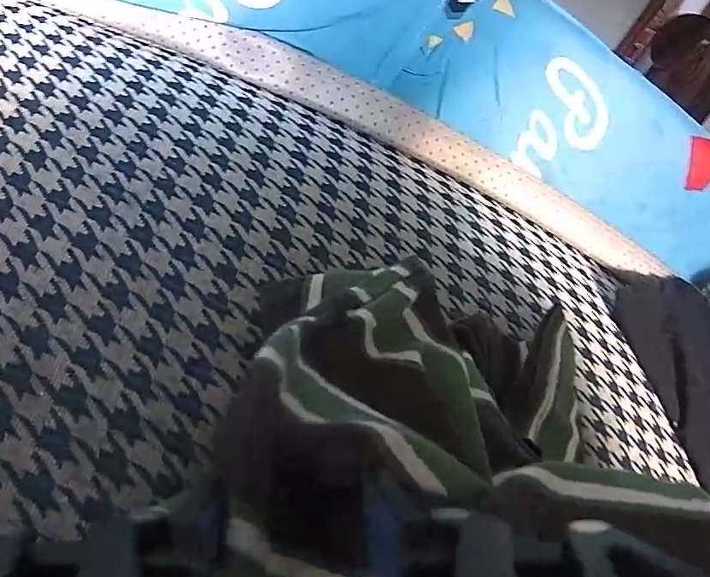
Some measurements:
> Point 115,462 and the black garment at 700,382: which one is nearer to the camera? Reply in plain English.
Point 115,462 sits closer.
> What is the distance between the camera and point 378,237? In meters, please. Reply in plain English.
Close to 0.425 metres.
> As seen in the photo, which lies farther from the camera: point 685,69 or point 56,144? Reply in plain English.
Farther: point 685,69
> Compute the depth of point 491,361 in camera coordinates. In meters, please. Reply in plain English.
The camera is 0.375 metres from point 491,361.
